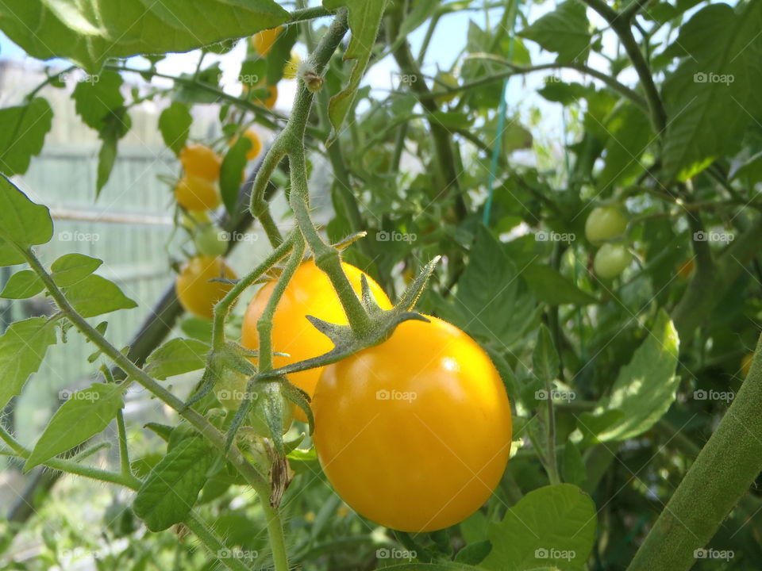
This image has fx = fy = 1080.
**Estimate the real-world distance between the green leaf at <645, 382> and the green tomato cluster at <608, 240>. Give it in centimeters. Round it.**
The distance is about 12 centimeters.

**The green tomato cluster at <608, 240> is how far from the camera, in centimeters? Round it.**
48 centimeters.

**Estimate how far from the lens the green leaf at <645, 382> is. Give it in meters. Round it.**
The depth is 0.37 meters.

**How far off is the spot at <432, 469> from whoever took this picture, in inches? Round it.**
Estimated at 11 inches.

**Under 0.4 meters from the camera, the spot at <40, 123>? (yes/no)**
no

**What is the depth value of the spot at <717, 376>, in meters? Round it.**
It's roughly 0.55 meters from the lens.

